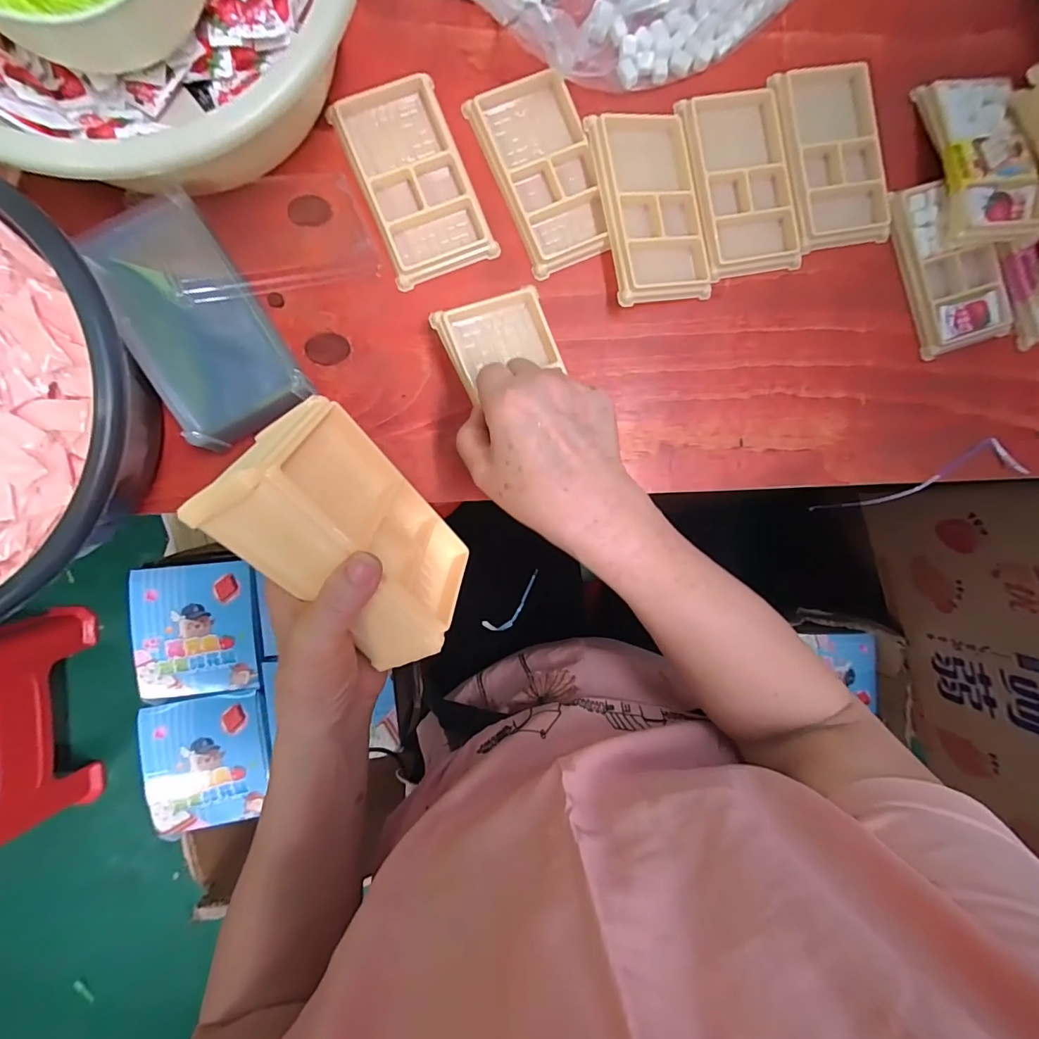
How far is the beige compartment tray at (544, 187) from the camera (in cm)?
35.8
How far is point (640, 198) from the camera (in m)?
0.350
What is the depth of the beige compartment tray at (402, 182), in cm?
35.2
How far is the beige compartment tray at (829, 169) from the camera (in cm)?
37.4
